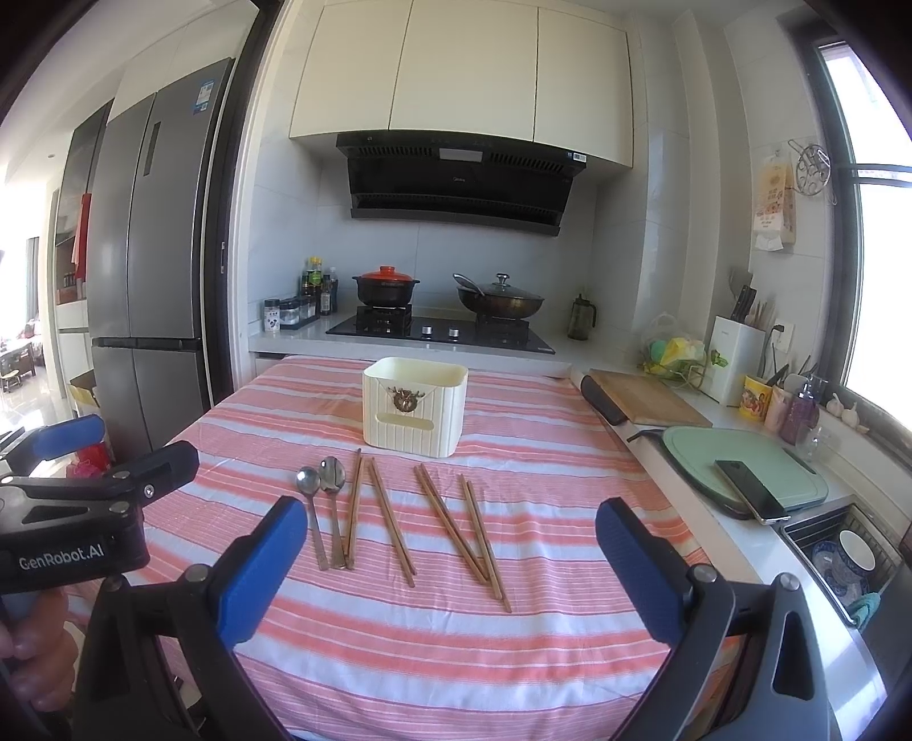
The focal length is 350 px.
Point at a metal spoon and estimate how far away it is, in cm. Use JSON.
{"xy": [308, 477], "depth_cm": 44.9}
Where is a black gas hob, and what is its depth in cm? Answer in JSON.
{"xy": [371, 322], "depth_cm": 122.3}
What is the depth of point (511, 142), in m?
0.962
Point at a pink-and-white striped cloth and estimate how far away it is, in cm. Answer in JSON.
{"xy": [349, 654], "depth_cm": 23.4}
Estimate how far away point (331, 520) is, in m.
0.404
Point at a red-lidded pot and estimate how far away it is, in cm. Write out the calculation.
Position in the image: (387, 289)
Opposite edges: (357, 286), (413, 286)
Size in pixels = 413 - 357 = 56 px
Actual size ≈ 20.5 cm
Distance from the camera = focal length × actual size / size in pixels = 350 × 20.5 / 56 = 128.1 cm
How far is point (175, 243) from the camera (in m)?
0.824
